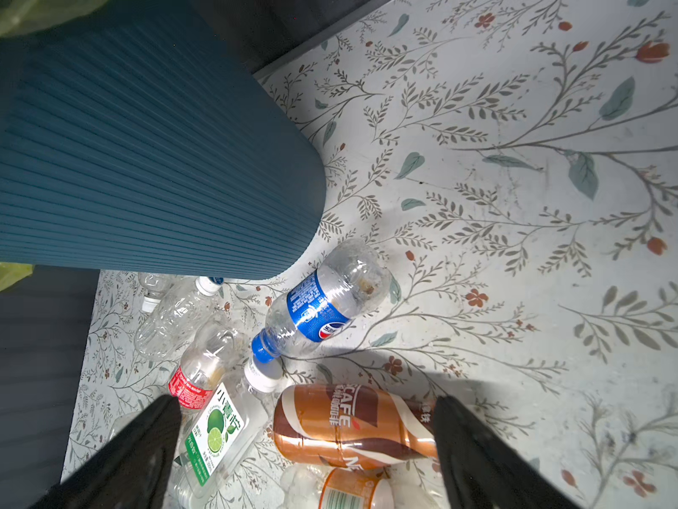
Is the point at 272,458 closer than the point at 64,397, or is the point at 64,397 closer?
the point at 272,458

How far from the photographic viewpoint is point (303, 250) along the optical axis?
0.337 meters

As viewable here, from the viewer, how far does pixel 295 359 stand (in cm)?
32.3

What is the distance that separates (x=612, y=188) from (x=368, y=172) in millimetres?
191

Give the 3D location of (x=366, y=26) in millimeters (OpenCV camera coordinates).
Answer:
(32, -266, 356)

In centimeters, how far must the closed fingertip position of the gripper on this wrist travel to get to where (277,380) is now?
22.7

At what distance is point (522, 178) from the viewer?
0.250 metres

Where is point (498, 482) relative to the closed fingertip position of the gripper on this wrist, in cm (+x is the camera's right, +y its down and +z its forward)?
(4.8, -0.1, -2.5)

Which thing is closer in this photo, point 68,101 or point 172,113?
point 68,101

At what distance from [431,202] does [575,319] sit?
0.132 m

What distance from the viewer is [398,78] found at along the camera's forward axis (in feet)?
1.056

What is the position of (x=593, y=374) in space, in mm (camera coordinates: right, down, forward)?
(166, 74, 210)

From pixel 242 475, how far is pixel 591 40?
51.2cm

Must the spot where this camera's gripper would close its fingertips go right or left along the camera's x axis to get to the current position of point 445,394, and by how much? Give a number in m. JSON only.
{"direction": "right", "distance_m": 0.098}

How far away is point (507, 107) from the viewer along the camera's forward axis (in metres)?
0.264

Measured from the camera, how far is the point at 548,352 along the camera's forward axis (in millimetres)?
223

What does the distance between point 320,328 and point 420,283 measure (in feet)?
0.327

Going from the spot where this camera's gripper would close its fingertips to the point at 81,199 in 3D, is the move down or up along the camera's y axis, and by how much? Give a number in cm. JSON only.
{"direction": "up", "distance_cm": 7.7}

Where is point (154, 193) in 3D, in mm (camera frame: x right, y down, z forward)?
(-118, -37, 169)

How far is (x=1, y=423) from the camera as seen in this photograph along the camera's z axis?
500 mm

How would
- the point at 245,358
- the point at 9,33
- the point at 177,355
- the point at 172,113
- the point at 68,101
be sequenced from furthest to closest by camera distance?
the point at 177,355 > the point at 245,358 > the point at 172,113 > the point at 68,101 > the point at 9,33

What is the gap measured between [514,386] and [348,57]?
371 millimetres

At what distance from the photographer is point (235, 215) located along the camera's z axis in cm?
22.9

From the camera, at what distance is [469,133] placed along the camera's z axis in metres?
0.275

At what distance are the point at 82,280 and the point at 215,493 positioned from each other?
608 mm

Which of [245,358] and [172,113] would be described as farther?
[245,358]

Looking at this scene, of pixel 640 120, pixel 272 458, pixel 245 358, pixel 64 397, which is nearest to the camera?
pixel 640 120
